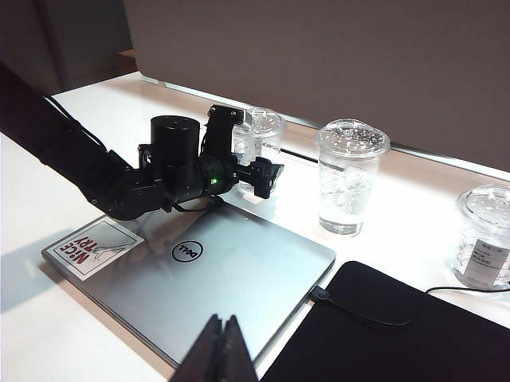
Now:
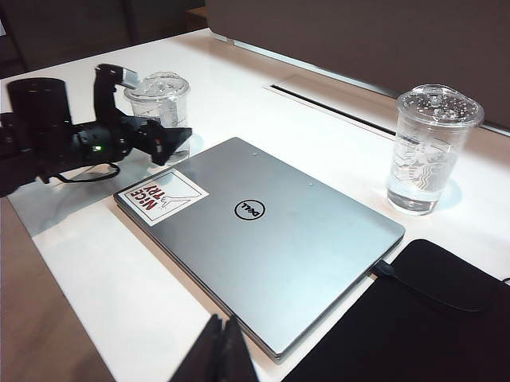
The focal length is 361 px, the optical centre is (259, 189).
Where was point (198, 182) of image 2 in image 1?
[133, 229]
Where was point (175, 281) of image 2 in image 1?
[112, 336]
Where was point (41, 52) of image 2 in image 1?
out of view
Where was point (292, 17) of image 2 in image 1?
[219, 59]
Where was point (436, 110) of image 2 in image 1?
[348, 142]
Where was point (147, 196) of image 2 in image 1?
[78, 249]
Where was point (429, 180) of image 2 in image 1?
[351, 205]
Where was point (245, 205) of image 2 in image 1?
[183, 247]
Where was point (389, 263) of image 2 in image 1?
[324, 288]
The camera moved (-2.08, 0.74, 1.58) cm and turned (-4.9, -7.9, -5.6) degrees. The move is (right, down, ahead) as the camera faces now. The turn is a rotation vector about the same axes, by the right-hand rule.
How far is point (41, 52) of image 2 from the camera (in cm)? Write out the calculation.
Match in image 1: out of view, so can't triangulate
Depth by eye ≈ 238.6 cm
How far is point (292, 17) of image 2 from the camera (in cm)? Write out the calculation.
Match in image 1: (219, 59)
Lens distortion: small
Corrected for the turn = (219, 59) rotated by (4.9, 7.9, 5.6) degrees = (283, 22)
Disparity in x = 283 - 292 = -9 px, too small to triangulate
Depth by eye ≈ 87.3 cm
